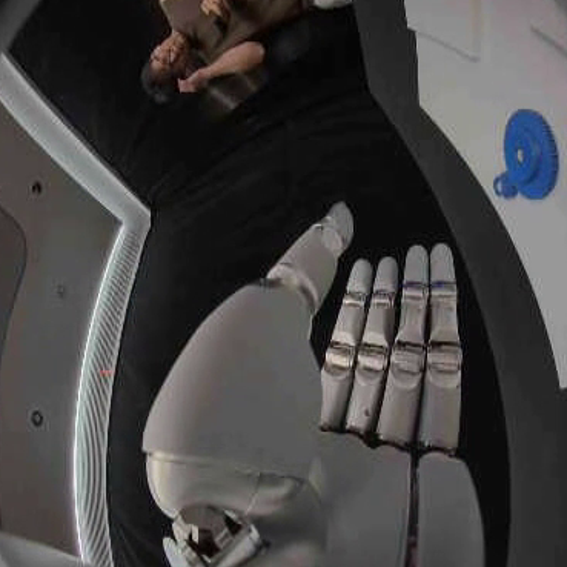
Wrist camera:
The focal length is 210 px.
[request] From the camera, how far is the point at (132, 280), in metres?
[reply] 1.432 metres
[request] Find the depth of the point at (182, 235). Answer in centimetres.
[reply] 122.4 centimetres
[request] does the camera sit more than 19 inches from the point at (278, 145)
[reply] yes
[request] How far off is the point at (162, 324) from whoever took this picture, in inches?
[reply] 39.7 inches
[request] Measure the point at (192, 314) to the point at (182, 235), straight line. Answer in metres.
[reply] 0.524 metres
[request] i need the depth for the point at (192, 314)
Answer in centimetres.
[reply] 90.4 centimetres
